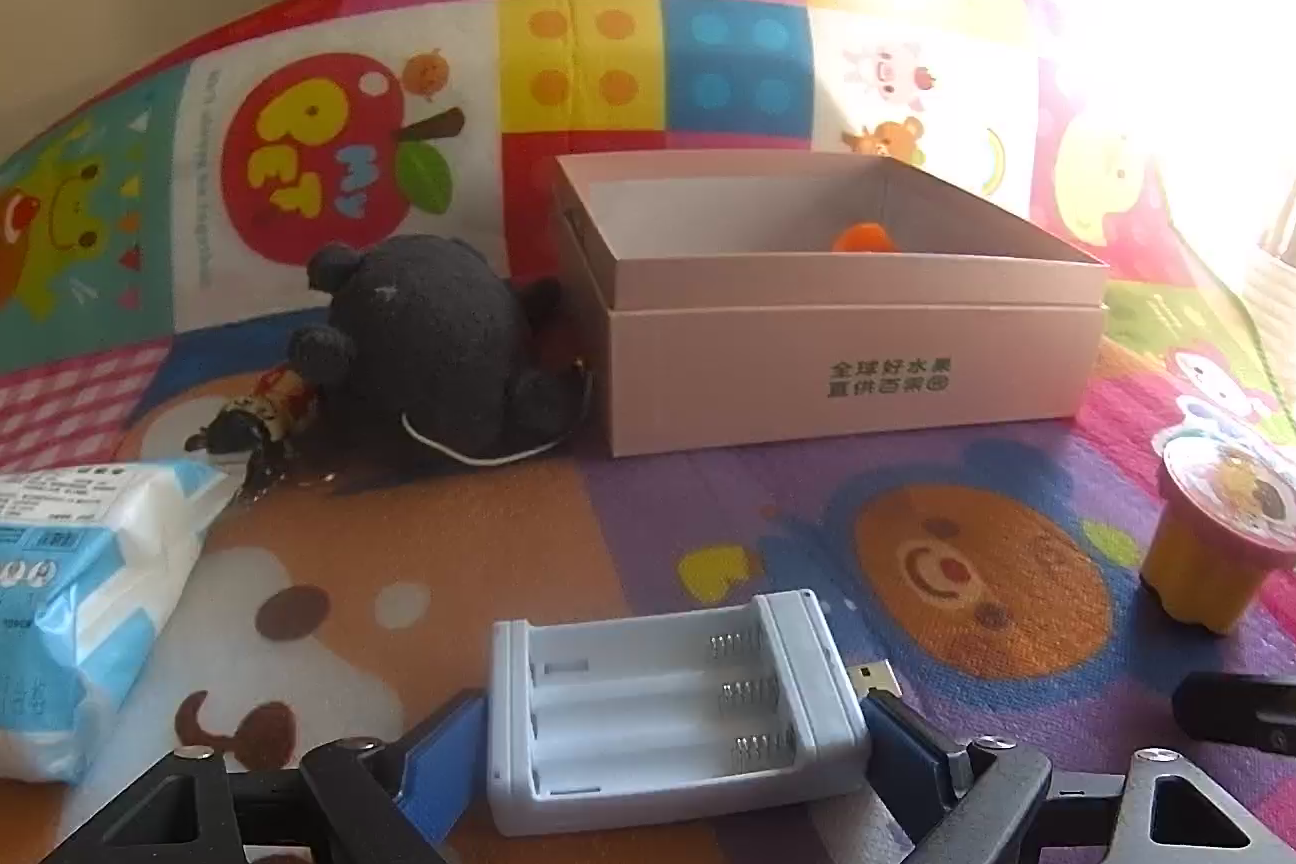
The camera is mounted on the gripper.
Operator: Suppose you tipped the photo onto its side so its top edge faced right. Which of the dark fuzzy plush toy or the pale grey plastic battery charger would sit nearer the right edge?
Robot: the dark fuzzy plush toy
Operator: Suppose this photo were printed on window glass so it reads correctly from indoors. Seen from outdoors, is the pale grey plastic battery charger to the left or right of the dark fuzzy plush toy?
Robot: left
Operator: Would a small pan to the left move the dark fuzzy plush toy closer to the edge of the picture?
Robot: no
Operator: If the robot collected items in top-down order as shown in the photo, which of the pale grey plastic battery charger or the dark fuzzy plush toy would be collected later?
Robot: the pale grey plastic battery charger
